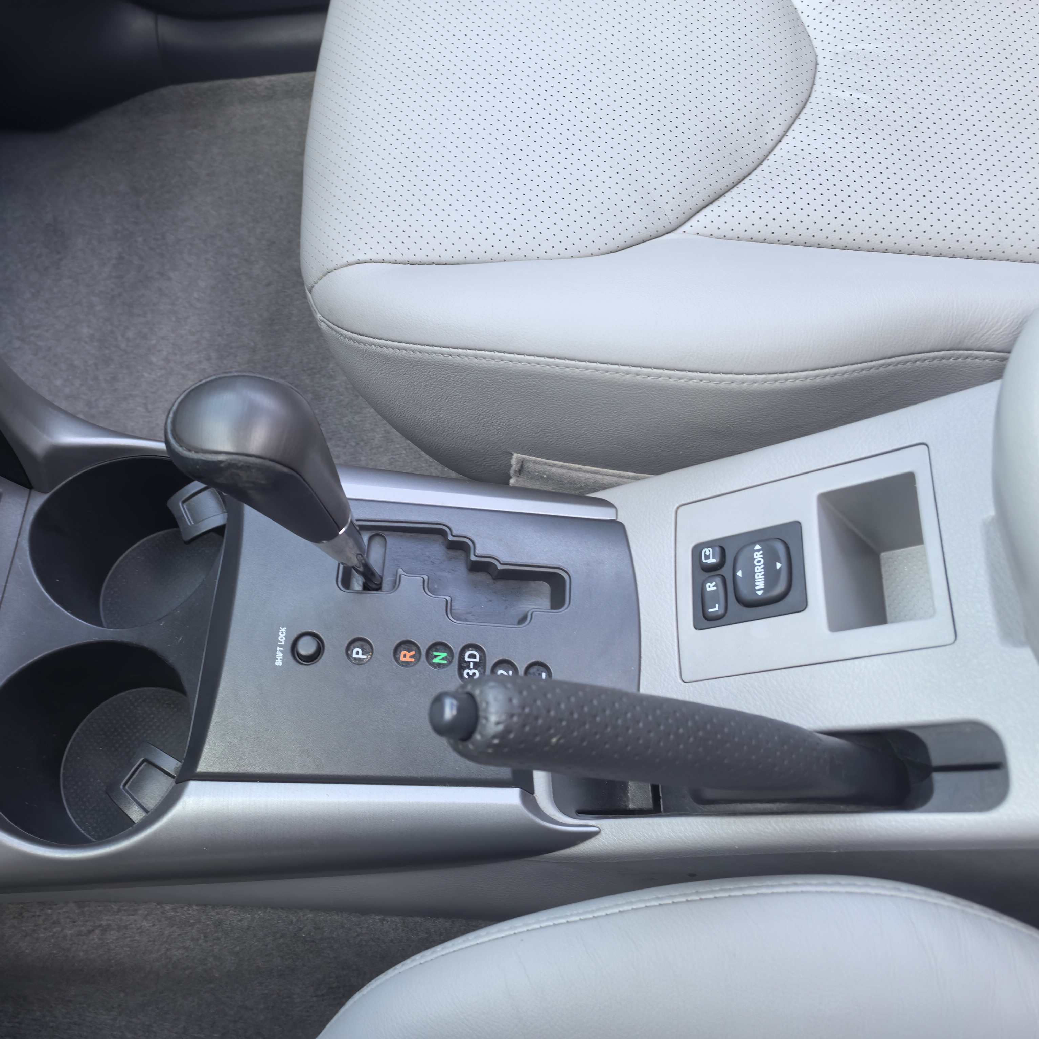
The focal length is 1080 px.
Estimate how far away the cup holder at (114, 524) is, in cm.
55.1
